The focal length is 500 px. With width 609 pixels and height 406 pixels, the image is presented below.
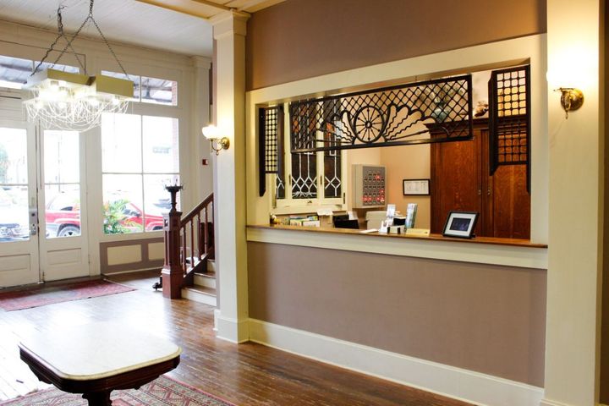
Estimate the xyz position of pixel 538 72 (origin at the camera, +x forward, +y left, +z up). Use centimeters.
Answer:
(302, -140, 78)

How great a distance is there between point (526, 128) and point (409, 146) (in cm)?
370

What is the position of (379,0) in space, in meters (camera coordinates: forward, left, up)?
(3.74, -0.56, 1.50)

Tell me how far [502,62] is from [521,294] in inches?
57.4

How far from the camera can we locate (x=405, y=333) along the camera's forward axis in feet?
12.1

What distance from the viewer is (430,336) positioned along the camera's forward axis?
3551 mm

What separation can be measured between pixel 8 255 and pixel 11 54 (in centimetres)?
279

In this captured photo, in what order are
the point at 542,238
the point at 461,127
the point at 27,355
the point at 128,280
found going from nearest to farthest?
the point at 27,355 < the point at 542,238 < the point at 461,127 < the point at 128,280

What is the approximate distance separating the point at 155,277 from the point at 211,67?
3824 mm

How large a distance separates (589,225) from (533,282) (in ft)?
1.69

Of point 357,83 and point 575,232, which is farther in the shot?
point 357,83

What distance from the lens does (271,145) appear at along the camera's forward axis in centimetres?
471

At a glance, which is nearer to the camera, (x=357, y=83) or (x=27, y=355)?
(x=27, y=355)

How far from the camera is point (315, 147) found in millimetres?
4426

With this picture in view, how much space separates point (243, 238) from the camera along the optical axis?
4746mm

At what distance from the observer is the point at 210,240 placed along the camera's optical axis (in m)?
6.93

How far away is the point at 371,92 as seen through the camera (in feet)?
12.9

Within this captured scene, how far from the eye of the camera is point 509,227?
535 centimetres

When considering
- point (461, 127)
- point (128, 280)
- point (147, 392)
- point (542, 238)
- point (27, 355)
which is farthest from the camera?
point (128, 280)

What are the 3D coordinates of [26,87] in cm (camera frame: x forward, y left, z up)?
(450, 248, 103)

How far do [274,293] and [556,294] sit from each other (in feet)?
7.99

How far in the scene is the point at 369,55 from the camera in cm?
382

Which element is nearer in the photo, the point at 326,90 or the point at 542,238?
the point at 542,238
